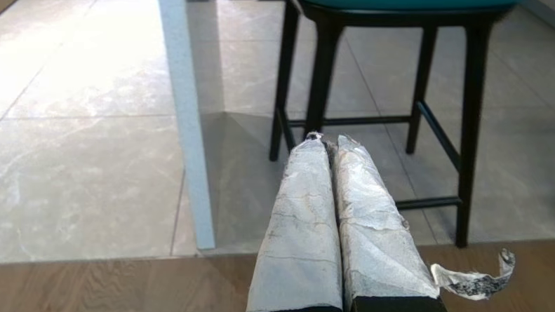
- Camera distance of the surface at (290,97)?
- 1.58 m
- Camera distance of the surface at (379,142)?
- 1.35 m
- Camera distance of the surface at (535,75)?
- 1.71 m
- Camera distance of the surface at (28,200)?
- 1.14 m
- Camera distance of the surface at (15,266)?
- 0.97 m
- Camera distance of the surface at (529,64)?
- 1.79 m
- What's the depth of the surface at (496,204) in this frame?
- 1.14 m
